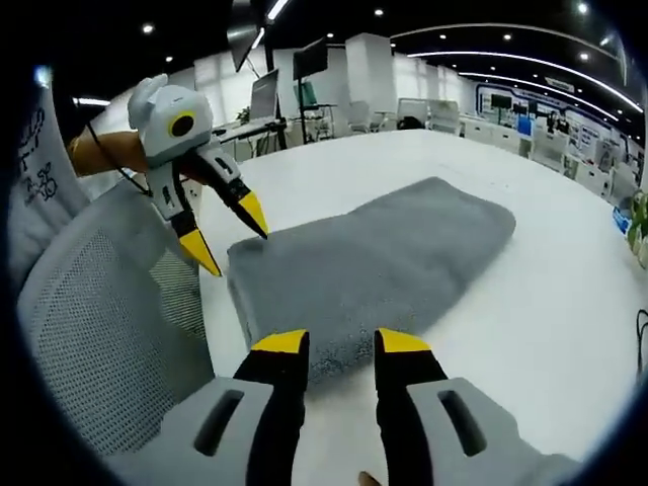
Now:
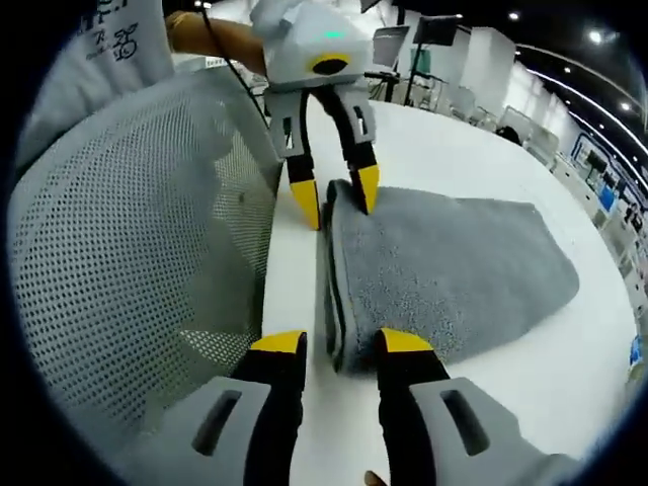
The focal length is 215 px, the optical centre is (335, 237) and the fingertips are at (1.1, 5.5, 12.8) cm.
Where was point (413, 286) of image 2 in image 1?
[317, 306]
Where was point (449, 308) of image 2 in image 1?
[358, 311]
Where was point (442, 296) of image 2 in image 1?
[348, 305]
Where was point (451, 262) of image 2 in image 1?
[351, 271]
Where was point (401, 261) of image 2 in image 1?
[302, 290]
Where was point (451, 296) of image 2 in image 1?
[357, 300]
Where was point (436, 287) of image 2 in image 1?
[340, 298]
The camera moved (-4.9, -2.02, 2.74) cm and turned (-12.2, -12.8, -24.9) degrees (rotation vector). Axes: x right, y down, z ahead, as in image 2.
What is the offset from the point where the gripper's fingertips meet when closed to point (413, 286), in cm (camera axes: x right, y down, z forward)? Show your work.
Match in image 1: (317, 306)
Lens distortion: too large to triangulate
Depth by eye ≈ 15.2 cm
Right of the camera ≈ 5.9 cm
Down from the camera ≈ 3.7 cm
Offset = (right, down, depth) - fingertips = (5.9, 3.7, 15.2) - (1.1, 5.5, 12.8) = (4.8, -1.8, 2.4) cm
Is that point where the fingertips would close? no
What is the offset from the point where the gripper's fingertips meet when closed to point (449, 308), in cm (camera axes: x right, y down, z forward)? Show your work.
Match in image 1: (358, 311)
Lens distortion: too large to triangulate
Depth by eye ≈ 14.0 cm
Right of the camera ≈ 8.6 cm
Down from the camera ≈ 5.4 cm
Offset = (right, down, depth) - fingertips = (8.6, 5.4, 14.0) - (1.1, 5.5, 12.8) = (7.5, -0.1, 1.2) cm
Is that point where the fingertips would close? no
